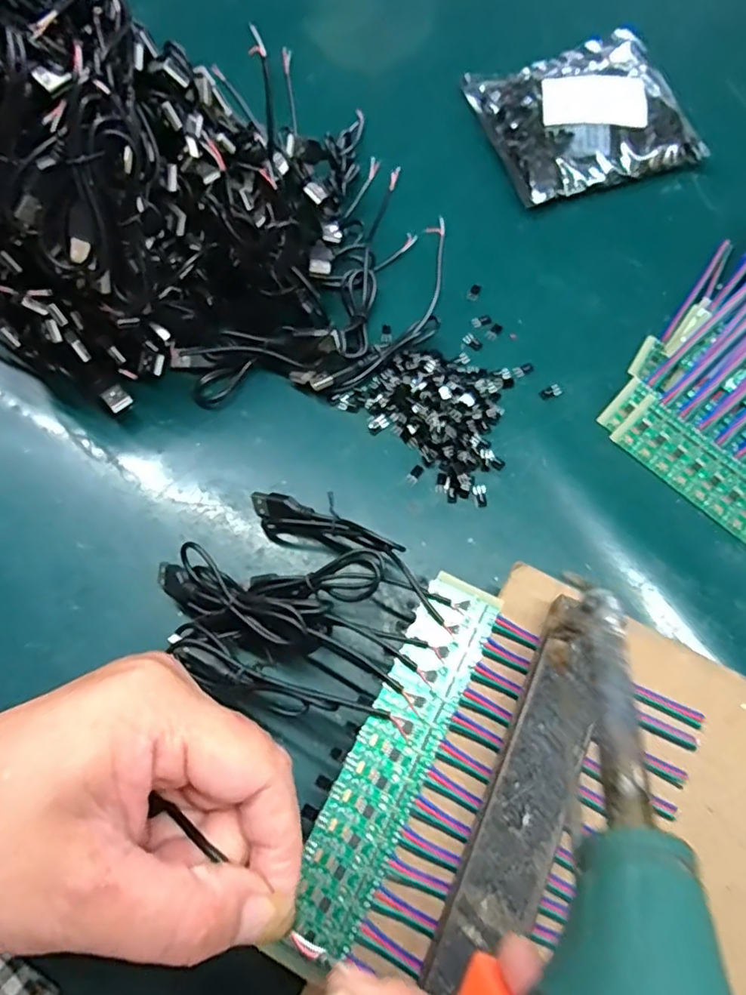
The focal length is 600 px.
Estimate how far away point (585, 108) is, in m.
0.427
